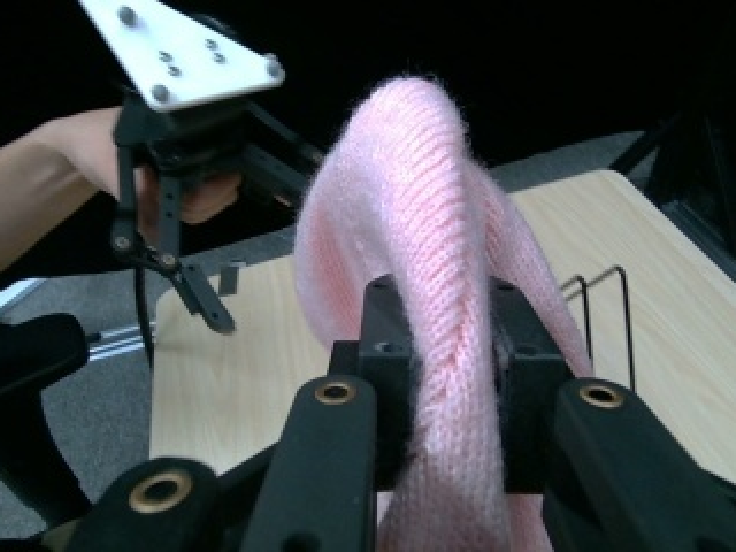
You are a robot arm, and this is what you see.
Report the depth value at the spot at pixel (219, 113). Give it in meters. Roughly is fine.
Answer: Approx. 0.25 meters.
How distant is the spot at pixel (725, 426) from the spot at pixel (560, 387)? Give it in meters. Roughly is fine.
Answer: Approx. 0.45 meters.
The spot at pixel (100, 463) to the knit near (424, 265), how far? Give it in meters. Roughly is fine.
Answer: Approx. 1.35 meters.
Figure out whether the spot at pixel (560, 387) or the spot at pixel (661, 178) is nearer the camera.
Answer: The spot at pixel (560, 387).
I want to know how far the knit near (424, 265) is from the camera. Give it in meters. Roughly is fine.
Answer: Approx. 0.08 meters.
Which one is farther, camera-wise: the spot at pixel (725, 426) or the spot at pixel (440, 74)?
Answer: The spot at pixel (440, 74).
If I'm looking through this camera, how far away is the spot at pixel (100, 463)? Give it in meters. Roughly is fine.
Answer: Approx. 1.19 meters.
